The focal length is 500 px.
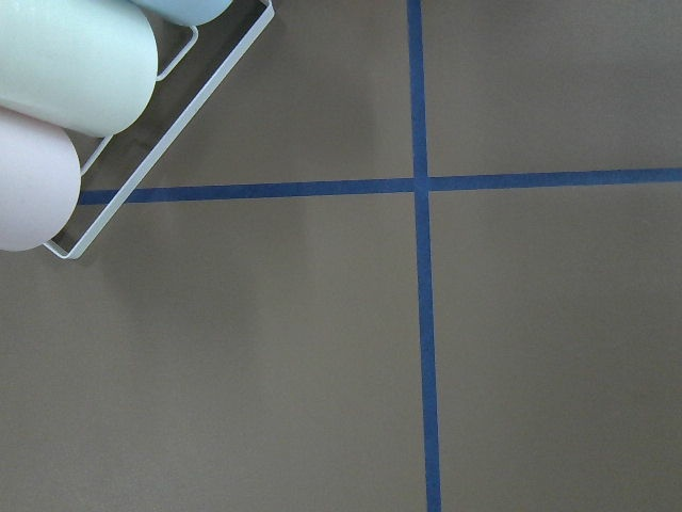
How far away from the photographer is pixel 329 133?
0.347 m

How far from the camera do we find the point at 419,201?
0.346 meters

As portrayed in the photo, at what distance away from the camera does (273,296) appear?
0.346 meters

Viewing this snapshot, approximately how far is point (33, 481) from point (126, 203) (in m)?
0.206

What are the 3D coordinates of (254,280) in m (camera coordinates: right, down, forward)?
(-0.061, 0.015, 0.346)

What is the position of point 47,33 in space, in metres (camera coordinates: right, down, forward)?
(-0.127, -0.097, 0.212)

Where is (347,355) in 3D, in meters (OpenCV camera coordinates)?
(0.004, 0.067, 0.345)

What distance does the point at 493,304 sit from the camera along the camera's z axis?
34.5cm

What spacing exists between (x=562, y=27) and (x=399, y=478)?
1.098 feet

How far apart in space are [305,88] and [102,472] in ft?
0.996

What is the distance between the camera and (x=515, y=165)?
346 mm

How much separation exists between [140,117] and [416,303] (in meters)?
0.232

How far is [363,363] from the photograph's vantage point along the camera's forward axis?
1.132 ft

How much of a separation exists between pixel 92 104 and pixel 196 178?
0.360 ft

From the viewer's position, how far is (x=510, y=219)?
34.5 centimetres

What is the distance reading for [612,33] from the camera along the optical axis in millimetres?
346

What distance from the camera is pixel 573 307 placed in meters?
0.344

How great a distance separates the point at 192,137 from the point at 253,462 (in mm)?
231
